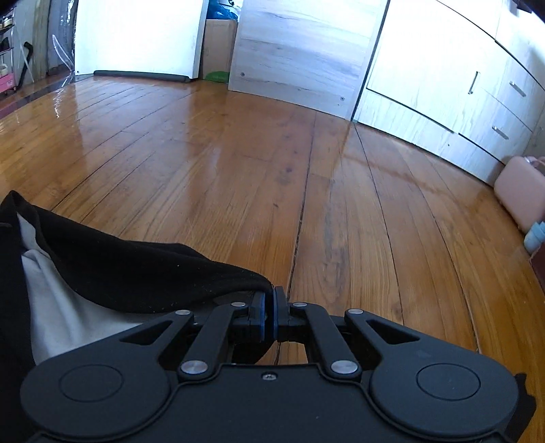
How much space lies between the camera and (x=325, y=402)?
1.78 inches

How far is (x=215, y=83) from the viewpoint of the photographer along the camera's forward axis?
2.735 feet

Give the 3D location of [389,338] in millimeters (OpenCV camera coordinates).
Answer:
(39, 34, 74)

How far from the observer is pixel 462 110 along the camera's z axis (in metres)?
0.68

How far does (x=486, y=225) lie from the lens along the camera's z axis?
49.9 cm

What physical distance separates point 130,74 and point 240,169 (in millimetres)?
968

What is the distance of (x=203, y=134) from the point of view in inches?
18.82

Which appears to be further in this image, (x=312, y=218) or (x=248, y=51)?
(x=248, y=51)

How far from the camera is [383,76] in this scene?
69.8cm

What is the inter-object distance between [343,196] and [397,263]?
14.6 cm

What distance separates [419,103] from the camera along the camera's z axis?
2.364 ft

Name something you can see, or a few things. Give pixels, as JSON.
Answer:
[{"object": "pink case", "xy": [521, 191]}]

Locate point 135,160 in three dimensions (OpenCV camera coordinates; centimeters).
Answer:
(-23.8, -13.1, 37.2)

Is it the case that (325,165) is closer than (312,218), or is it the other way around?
(312,218)

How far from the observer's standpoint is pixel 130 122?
0.48 metres

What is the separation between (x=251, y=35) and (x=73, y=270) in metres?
0.88

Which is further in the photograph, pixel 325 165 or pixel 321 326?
pixel 325 165

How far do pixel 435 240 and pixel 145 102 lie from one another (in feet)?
2.61
